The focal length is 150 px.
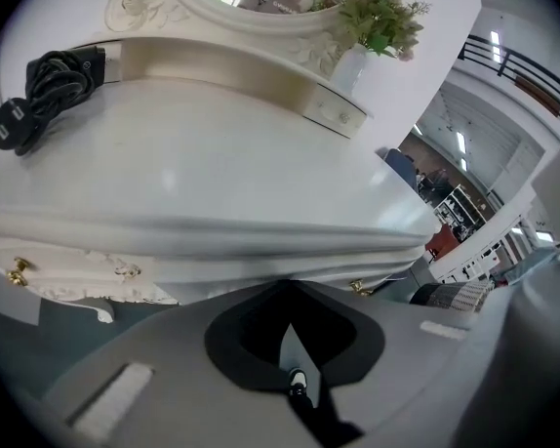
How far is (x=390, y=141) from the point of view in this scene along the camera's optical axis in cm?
55.1

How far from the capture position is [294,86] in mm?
245

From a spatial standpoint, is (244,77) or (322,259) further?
(244,77)

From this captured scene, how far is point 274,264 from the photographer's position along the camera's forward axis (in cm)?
9.9

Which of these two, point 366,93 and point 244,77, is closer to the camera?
point 244,77

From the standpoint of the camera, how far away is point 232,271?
0.303 feet

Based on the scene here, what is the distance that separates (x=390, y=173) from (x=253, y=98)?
360 mm

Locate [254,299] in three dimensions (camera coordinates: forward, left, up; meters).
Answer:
(0.078, 0.014, -0.042)

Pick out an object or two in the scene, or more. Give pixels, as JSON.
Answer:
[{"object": "drawer", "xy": [218, 279]}, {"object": "worktop", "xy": [218, 175]}]

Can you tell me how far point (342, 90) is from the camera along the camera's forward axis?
9.72 inches

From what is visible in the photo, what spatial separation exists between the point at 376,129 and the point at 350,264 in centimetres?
64.3

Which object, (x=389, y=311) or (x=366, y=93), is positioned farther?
(x=366, y=93)

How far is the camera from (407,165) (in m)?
0.591

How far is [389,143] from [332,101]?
558 mm

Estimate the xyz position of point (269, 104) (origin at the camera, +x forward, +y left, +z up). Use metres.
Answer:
(0.258, 0.025, 0.251)

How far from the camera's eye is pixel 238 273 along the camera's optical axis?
0.093 m

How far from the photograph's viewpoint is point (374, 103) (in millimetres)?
367

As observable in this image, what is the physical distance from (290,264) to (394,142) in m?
0.865
